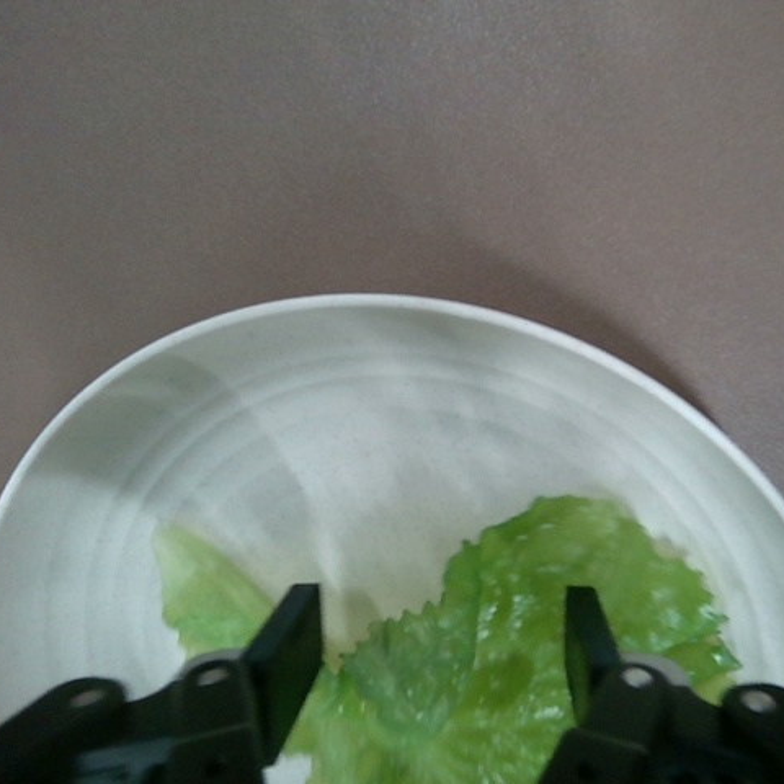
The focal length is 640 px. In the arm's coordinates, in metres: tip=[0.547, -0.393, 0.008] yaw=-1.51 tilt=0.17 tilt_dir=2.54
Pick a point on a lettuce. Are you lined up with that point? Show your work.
Lettuce: at (516, 645)
Going straight down, the gripper lands at: (440, 638)
Error right in the image ~ 0.019 m
Error up in the image ~ 0.002 m
Image right, in the arm's axes = (cos(yaw), sin(yaw)) = (cos(-1.51), sin(-1.51)) = (0.061, -0.998)
Image up, in the arm's axes = (-sin(yaw), cos(yaw)) = (0.998, 0.061)
Move = error right * image right + error up * image up = 0.019 * (0.061, -0.998) + 0.002 * (0.998, 0.061) = (0.003, -0.019) m
Goal = tip + move = (0.547, -0.393) + (0.003, -0.019) = (0.550, -0.412) m
Length of the move = sqrt(0.003**2 + (-0.019)**2) = 0.019 m
Lined up (within 0.02 m)? 0.019 < 0.02, so yes
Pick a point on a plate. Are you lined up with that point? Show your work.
Plate: at (443, 307)
Going straight down, the gripper lands at: (440, 638)
Error right in the image ~ 0.003 m
Error up in the image ~ 0.085 m
Image right, in the arm's axes = (cos(yaw), sin(yaw)) = (cos(-1.51), sin(-1.51)) = (0.061, -0.998)
Image up, in the arm's axes = (-sin(yaw), cos(yaw)) = (0.998, 0.061)
Move = error right * image right + error up * image up = 0.003 * (0.061, -0.998) + 0.085 * (0.998, 0.061) = (0.085, 0.002) m
Goal = tip + move = (0.547, -0.393) + (0.085, 0.002) = (0.632, -0.391) m
Length of the move = sqrt(0.085**2 + 0.002**2) = 0.085 m
Lined up (within 0.02 m)? 0.085 >= 0.02, so no
